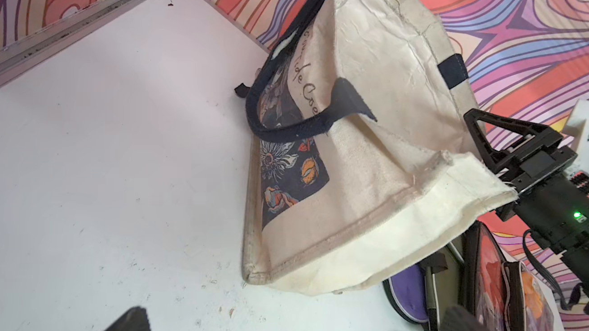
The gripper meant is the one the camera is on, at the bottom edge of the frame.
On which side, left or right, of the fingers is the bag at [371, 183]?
right
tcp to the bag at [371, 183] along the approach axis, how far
about 14.6 centimeters
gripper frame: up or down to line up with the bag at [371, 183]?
down
